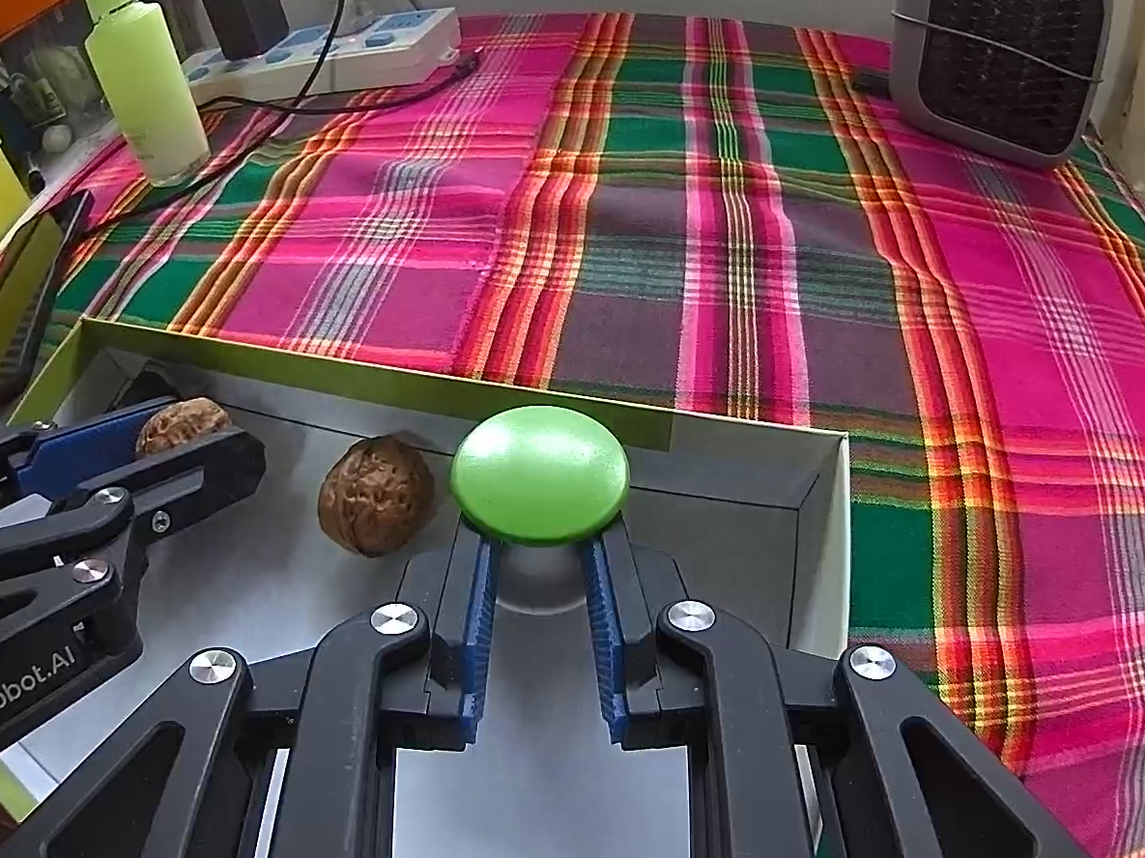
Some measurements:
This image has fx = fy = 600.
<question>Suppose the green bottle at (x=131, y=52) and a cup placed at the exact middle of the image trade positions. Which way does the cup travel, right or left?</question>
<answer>left</answer>
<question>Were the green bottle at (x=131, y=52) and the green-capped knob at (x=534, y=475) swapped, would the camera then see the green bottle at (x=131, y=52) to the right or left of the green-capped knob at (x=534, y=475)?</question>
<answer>right</answer>
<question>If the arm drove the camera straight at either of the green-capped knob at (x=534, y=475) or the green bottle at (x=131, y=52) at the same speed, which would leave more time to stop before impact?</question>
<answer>the green bottle</answer>
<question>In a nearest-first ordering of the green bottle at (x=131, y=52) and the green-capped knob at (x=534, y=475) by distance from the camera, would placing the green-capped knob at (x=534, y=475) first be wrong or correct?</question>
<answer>correct</answer>
